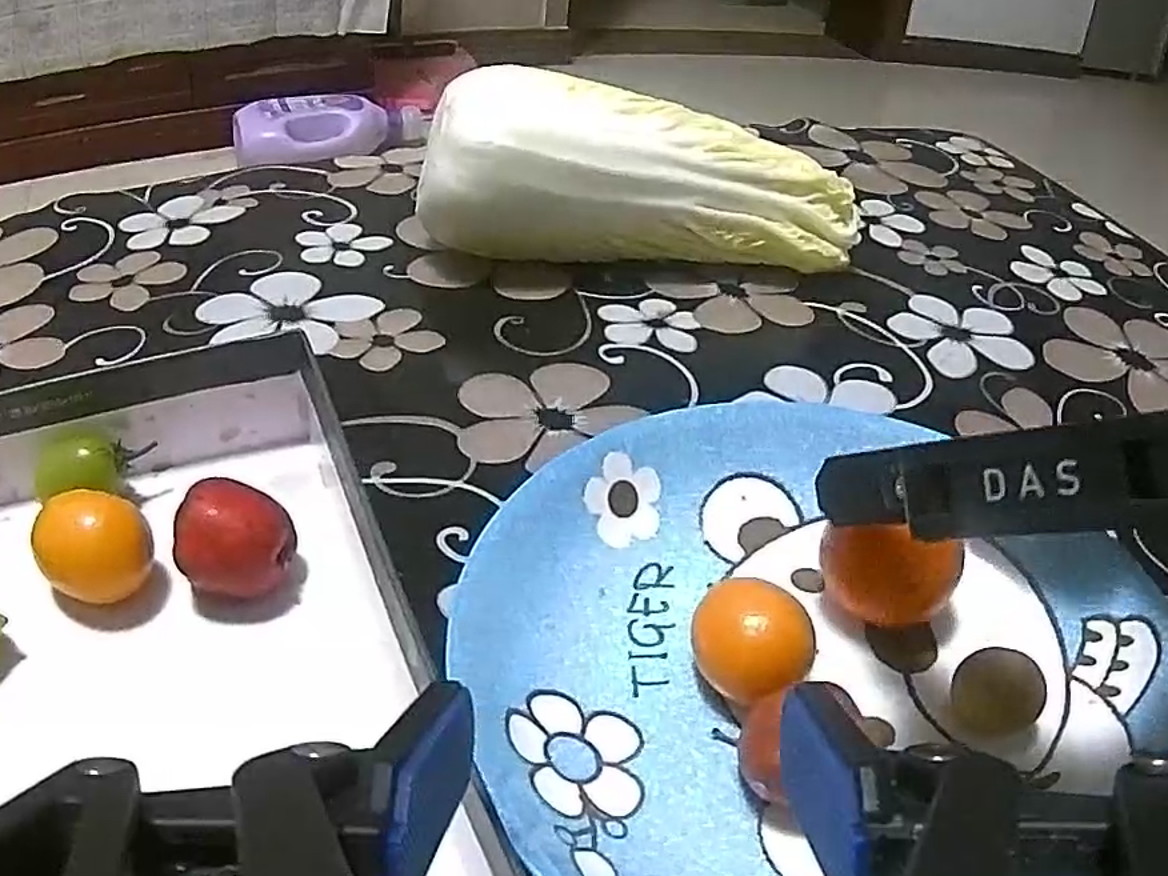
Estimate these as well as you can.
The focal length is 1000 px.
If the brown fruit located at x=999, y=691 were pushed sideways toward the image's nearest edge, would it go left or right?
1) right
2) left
1)
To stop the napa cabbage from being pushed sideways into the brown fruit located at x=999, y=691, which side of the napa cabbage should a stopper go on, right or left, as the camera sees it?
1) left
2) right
2)
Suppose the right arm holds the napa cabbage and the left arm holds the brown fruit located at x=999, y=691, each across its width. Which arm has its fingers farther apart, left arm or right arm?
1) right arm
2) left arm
1)
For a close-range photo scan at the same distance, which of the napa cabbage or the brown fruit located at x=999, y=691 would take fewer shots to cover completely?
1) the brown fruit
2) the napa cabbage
1)
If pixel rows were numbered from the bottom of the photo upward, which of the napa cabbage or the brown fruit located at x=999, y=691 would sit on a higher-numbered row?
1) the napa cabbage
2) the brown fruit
1)
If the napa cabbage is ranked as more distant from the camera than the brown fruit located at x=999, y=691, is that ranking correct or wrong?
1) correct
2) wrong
1)
